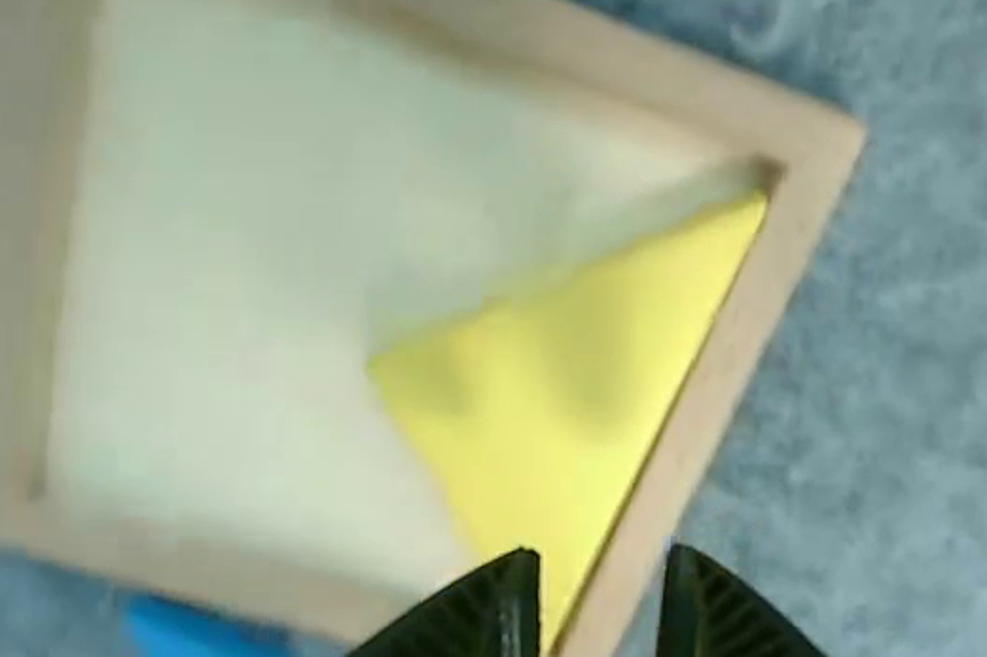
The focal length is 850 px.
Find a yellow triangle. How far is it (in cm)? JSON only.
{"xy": [531, 404], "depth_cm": 14.0}
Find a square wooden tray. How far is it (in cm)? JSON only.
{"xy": [44, 2], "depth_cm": 11.8}
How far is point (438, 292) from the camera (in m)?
0.140
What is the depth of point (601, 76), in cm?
11.8
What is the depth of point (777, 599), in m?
0.168
